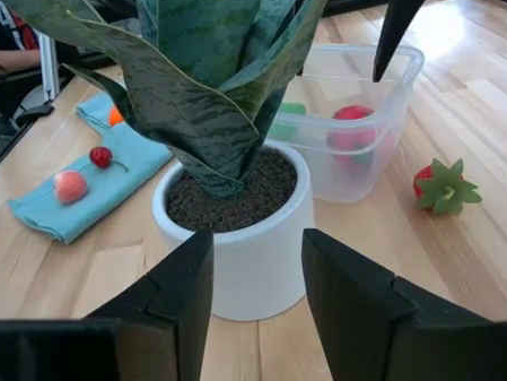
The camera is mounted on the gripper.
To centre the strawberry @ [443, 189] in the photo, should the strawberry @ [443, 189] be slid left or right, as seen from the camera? left
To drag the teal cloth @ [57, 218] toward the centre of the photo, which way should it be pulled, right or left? right
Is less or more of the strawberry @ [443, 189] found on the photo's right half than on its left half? more
